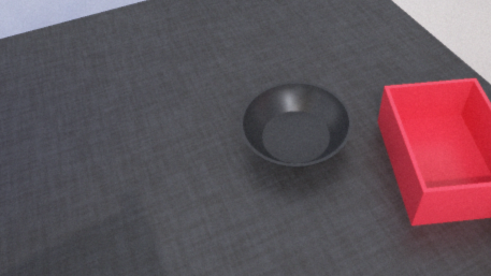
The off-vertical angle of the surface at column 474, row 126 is 1°.
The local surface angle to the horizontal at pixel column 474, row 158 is 0°.
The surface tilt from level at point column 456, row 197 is 90°.
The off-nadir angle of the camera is 39°.
